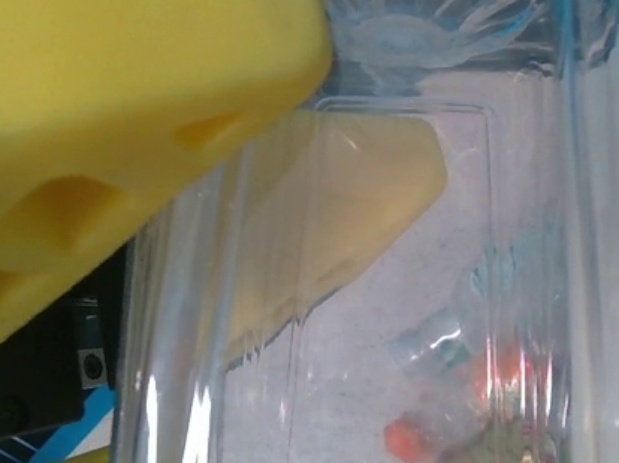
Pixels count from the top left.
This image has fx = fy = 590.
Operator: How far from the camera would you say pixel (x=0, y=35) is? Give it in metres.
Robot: Maybe 0.040 m.
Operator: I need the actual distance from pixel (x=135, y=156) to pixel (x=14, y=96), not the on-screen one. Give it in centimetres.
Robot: Best guess: 1.0 cm.
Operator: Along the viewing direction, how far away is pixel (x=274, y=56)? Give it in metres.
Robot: The camera is 0.048 m from pixel (x=274, y=56).
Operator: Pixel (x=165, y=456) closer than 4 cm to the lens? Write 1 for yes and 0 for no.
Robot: 0
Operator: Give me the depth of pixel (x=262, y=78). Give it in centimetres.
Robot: It's 4.8 cm away.
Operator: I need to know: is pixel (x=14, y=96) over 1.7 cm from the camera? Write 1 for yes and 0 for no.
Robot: 1
